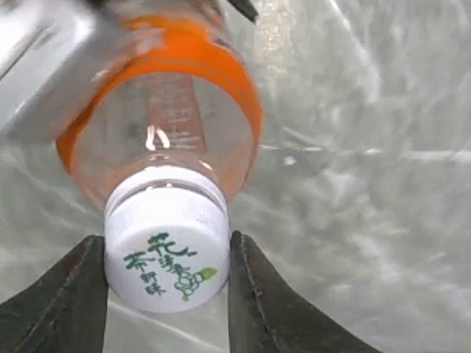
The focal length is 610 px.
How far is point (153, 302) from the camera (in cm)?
14.0
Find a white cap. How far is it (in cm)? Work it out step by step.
Position in the image: (167, 232)
Edge pixels: (167, 167), (167, 311)
Span in pixels = 311 - 167 = 144 px
Actual span ≈ 3.3 cm
Distance = focal length * actual span / span in pixels = 610 * 3.3 / 144 = 14.0 cm
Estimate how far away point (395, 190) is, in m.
0.417
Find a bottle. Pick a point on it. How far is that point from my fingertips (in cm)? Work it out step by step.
Where the fingertips would meet: at (165, 249), depth ≈ 14.9 cm
Bottle: at (160, 153), depth ≈ 15.7 cm
Forward = object depth - fingertip depth = 15.7 - 14.9 = 0.8 cm
Right of the fingertips ≈ -0.1 cm
Down from the fingertips ≈ -2.4 cm
Straight-line distance = sqrt(forward^2 + right^2 + down^2) = sqrt(0.8^2 + (-0.1)^2 + (-2.4)^2) = 2.5 cm
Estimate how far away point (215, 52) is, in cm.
17.3
